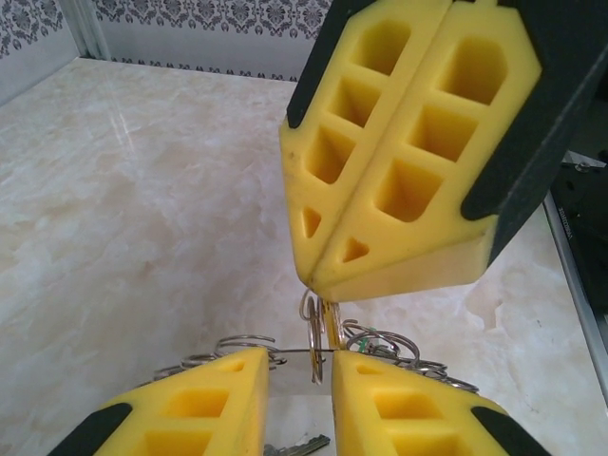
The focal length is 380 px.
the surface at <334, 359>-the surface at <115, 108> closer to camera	the surface at <334, 359>
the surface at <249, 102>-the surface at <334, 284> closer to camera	the surface at <334, 284>
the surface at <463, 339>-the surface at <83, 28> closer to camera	the surface at <463, 339>
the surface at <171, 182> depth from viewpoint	40.8 centimetres
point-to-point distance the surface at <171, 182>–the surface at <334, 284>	36.7 centimetres
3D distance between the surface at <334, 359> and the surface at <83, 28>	80.1 centimetres
